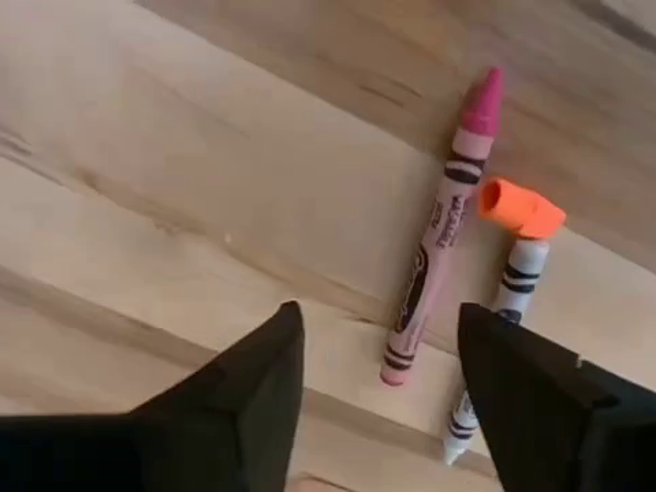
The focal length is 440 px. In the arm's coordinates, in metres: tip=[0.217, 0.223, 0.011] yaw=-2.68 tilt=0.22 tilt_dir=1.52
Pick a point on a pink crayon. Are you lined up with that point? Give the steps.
Pink crayon: pixel (436, 234)
Spot straight below the gripper: (391, 276)
Error right in the image ≈ 0.011 m
Error up in the image ≈ 0.016 m
Image right, in the arm's axes = (cos(yaw), sin(yaw)) = (cos(-2.68), sin(-2.68)) = (-0.895, -0.445)
Image up, in the arm's axes = (-sin(yaw), cos(yaw)) = (0.445, -0.895)
Move = error right × image right + error up × image up = 0.011 × (-0.895, -0.445) + 0.016 × (0.445, -0.895) = (-0.003, -0.019) m
Target = tip + move = (0.217, 0.223) + (-0.003, -0.019) = (0.214, 0.204) m
Distance to move = √((-0.003)² + (-0.019)²) = 0.019 m
Lined up (within 0.02 m)? 0.019 < 0.02, so yes
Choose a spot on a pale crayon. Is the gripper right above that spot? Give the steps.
Pale crayon: pixel (524, 274)
Spot straight below the gripper: (391, 276)
Error right in the image ≈ 0.034 m
Error up in the image ≈ 0.008 m
Image right, in the arm's axes = (cos(yaw), sin(yaw)) = (cos(-2.68), sin(-2.68)) = (-0.895, -0.445)
Image up, in the arm's axes = (-sin(yaw), cos(yaw)) = (0.445, -0.895)
Move = error right × image right + error up × image up = 0.034 × (-0.895, -0.445) + 0.008 × (0.445, -0.895) = (-0.027, -0.022) m
Target = tip + move = (0.217, 0.223) + (-0.027, -0.022) = (0.190, 0.201) m
Distance to move = √((-0.027)² + (-0.022)²) = 0.035 m
Lined up (within 0.02 m)? 0.035 ≥ 0.02, so no
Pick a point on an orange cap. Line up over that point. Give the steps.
Orange cap: pixel (524, 209)
Spot straight below the gripper: (391, 276)
Error right in the image ≈ 0.029 m
Error up in the image ≈ 0.026 m
Image right, in the arm's axes = (cos(yaw), sin(yaw)) = (cos(-2.68), sin(-2.68)) = (-0.895, -0.445)
Image up, in the arm's axes = (-sin(yaw), cos(yaw)) = (0.445, -0.895)
Move = error right × image right + error up × image up = 0.029 × (-0.895, -0.445) + 0.026 × (0.445, -0.895) = (-0.014, -0.036) m
Target = tip + move = (0.217, 0.223) + (-0.014, -0.036) = (0.203, 0.187) m
Distance to move = √((-0.014)² + (-0.036)²) = 0.039 m
Lined up to begin with (within 0.02 m)? 0.039 ≥ 0.02, so no
